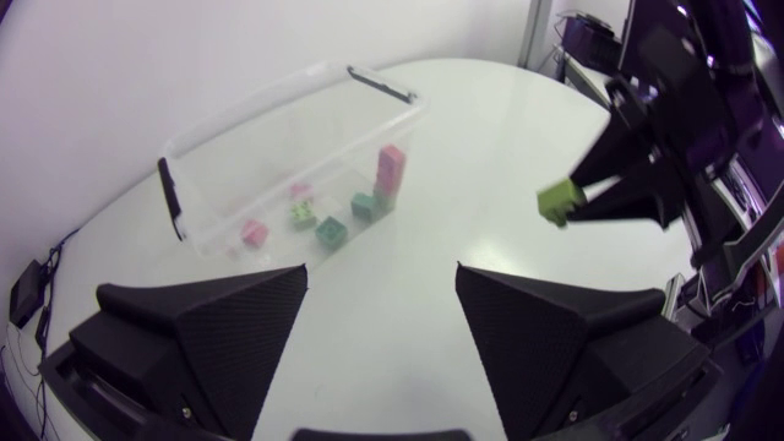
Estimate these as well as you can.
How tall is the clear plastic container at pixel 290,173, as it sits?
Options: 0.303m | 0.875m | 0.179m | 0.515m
0.179m

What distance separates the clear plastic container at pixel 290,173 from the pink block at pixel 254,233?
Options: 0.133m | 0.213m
0.213m

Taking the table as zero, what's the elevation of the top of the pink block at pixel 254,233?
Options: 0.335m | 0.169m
0.169m

